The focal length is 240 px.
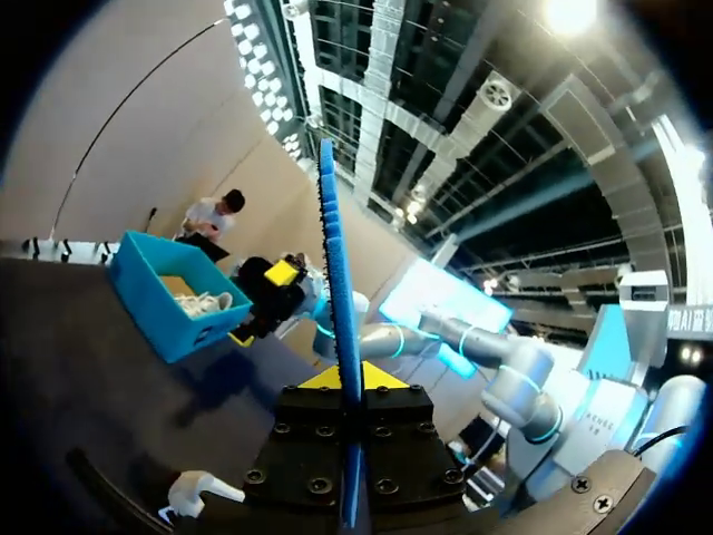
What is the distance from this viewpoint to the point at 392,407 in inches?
2.78

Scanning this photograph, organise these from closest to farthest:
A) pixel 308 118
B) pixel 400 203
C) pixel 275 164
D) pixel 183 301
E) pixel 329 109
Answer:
pixel 183 301, pixel 275 164, pixel 329 109, pixel 308 118, pixel 400 203

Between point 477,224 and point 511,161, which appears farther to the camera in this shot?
point 477,224

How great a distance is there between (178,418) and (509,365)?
0.658 meters

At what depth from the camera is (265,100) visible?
4.321 meters

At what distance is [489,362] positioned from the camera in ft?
1.543

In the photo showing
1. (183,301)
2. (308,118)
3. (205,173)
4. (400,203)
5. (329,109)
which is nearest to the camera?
(183,301)

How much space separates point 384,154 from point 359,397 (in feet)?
20.981

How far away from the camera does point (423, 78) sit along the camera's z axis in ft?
9.978

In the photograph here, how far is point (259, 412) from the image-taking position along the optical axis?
1.557 feet

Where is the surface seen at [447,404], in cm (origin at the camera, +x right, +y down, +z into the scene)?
(97.9, 137.9, 207.4)

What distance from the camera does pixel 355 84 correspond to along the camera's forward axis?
345.3 cm

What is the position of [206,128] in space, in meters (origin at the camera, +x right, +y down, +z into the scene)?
(-1.221, -1.194, 1.391)

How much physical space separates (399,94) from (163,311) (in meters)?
5.177

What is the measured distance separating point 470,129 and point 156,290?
4.164 meters

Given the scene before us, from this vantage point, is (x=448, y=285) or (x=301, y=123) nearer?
(x=448, y=285)

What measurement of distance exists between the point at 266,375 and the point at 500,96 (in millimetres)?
3799

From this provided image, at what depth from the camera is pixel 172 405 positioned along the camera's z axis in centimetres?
28.2

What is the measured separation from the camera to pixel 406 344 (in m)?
0.641

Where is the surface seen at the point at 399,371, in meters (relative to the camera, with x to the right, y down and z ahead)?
(0.448, 0.981, 2.178)

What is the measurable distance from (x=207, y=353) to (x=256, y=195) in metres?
2.285

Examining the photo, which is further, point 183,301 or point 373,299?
point 373,299

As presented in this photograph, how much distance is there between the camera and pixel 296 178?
258.8 centimetres
